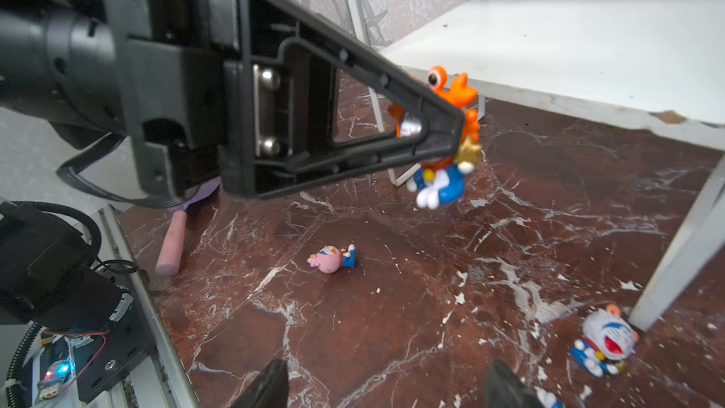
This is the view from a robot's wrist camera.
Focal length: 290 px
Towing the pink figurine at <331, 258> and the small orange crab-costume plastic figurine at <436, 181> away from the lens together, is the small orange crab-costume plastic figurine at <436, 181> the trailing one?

Yes.

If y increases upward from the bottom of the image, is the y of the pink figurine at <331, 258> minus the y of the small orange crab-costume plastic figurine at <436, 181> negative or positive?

Negative.

